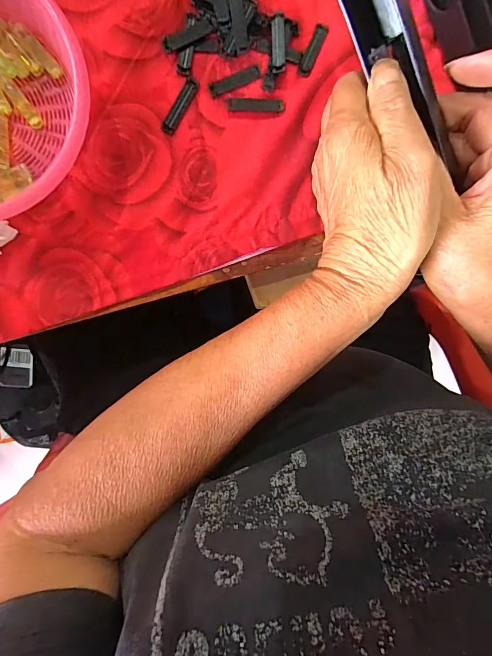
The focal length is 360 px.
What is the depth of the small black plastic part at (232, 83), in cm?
29.1
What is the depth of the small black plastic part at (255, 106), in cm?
29.4
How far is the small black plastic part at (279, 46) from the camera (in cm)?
28.7
